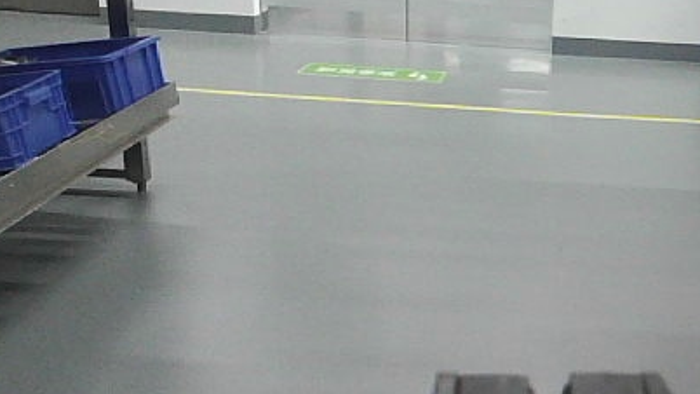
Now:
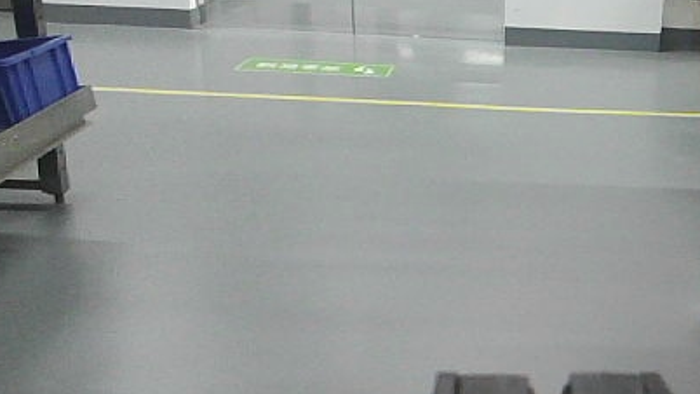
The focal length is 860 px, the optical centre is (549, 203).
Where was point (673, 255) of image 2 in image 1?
out of view
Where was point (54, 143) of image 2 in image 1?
[140, 136]
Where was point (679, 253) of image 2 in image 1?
out of view
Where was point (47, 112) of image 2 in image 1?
[138, 106]
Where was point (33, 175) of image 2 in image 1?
[120, 165]
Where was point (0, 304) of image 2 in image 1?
[92, 279]
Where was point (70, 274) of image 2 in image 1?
[153, 254]
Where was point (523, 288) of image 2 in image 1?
[568, 279]
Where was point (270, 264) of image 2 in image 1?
[334, 250]
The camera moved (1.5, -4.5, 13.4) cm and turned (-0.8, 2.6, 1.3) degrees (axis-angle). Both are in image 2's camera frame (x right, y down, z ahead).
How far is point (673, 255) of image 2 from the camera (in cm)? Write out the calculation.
Match in image 1: out of view, so can't triangulate
Depth ≈ 244.0 cm
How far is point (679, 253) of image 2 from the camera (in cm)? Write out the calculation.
Match in image 1: out of view, so can't triangulate
Depth ≈ 245.5 cm
